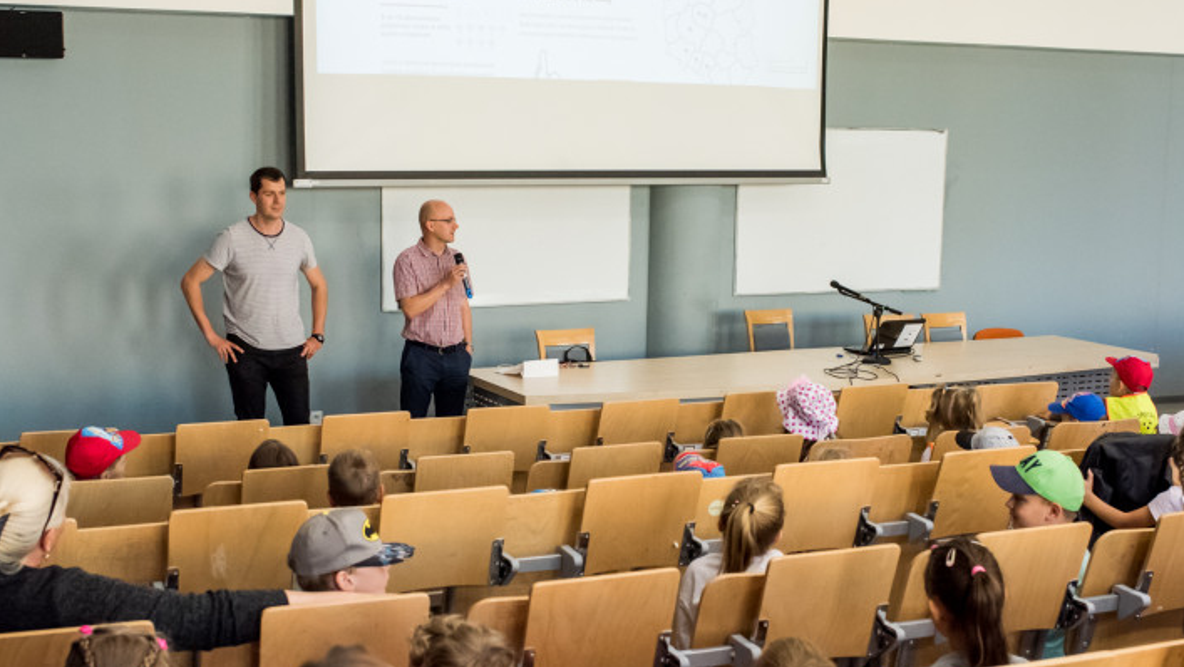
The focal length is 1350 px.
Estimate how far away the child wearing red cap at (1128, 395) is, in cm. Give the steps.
Opposite edges: (1140, 358), (1140, 433)
Physical span ≈ 33.9 cm
Span in the image = 433 - 358 = 75 px
Depth = focal length · physical span / span in the image = 1350 · 33.9 / 75 = 610.2 cm
